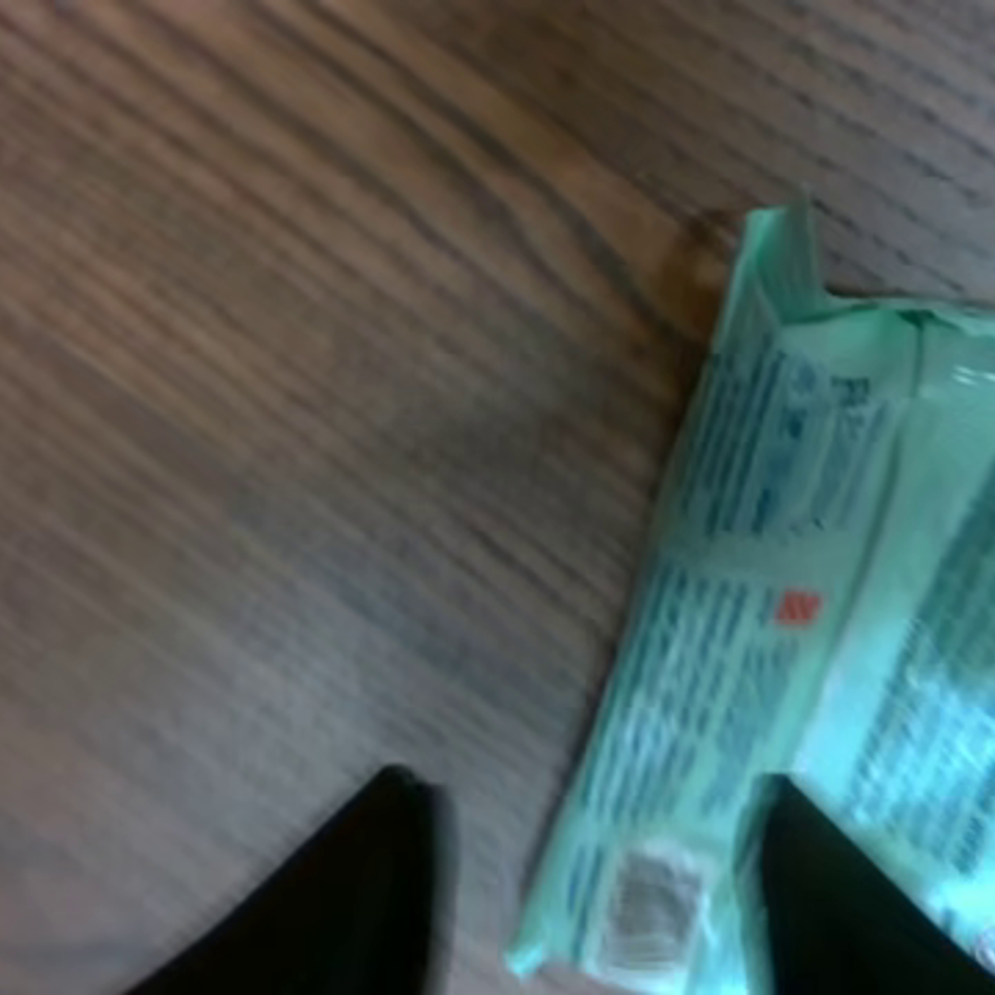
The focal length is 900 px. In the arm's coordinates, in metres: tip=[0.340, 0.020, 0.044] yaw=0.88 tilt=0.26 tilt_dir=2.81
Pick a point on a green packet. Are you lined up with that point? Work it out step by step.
Green packet: at (968, 479)
Where the gripper would land: (612, 652)
Gap right in the image: about 0.046 m
Gap up in the image: about 0.031 m
Image right, in the arm's axes = (cos(yaw), sin(yaw)) = (cos(0.88), sin(0.88)) = (0.637, 0.771)
Image up, in the arm's axes = (-sin(yaw), cos(yaw)) = (-0.771, 0.637)
Move = gap right * image right + gap up * image up = 0.046 * (0.637, 0.771) + 0.031 * (-0.771, 0.637) = (0.005, 0.055) m
New position = tip + move = (0.340, 0.020) + (0.005, 0.055) = (0.345, 0.075) m
Distance to move = sqrt(0.005^2 + 0.055^2) = 0.055 m
Lined up (within 0.02 m)? 0.055 >= 0.02, so no
